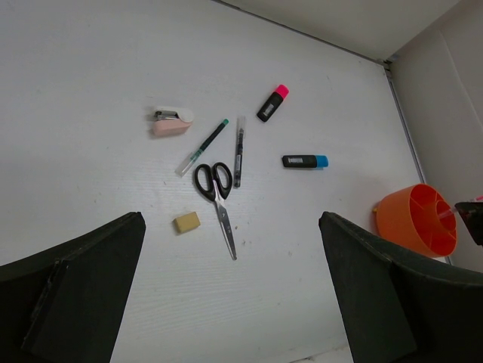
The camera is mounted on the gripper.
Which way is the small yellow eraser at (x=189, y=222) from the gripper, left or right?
left
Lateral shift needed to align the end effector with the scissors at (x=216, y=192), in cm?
left: 3.6 cm
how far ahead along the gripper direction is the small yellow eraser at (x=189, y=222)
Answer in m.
around 0.145 m
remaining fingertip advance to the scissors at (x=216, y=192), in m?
around 0.206 m
